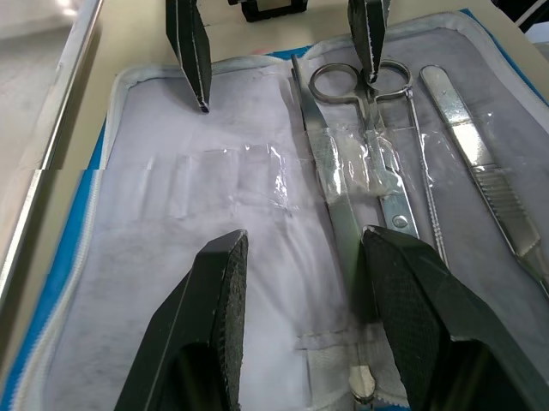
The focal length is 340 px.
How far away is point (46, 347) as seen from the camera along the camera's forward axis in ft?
0.322

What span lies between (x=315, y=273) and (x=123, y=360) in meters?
0.059

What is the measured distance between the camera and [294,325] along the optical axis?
96 millimetres

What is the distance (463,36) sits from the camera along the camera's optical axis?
0.525ft

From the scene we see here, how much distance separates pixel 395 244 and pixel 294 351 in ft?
0.134

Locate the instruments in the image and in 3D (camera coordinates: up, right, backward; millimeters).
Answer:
[329, 164], at (14, 20, -126)

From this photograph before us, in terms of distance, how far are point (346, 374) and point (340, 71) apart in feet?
0.416

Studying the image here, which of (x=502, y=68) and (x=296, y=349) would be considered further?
(x=502, y=68)

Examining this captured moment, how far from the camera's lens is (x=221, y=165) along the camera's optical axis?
0.426 feet

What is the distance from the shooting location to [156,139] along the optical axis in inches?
5.64

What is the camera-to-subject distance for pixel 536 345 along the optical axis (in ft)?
0.284

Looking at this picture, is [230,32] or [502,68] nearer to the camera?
[502,68]

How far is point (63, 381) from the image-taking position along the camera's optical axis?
92 mm

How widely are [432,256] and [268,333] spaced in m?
0.049

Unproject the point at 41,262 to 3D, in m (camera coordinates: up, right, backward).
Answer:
(-0.021, -0.084, -0.120)

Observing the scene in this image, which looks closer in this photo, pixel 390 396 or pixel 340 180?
pixel 390 396

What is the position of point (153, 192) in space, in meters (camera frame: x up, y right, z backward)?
(0.004, -0.045, -0.125)

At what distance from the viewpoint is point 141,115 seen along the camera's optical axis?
15.4 centimetres
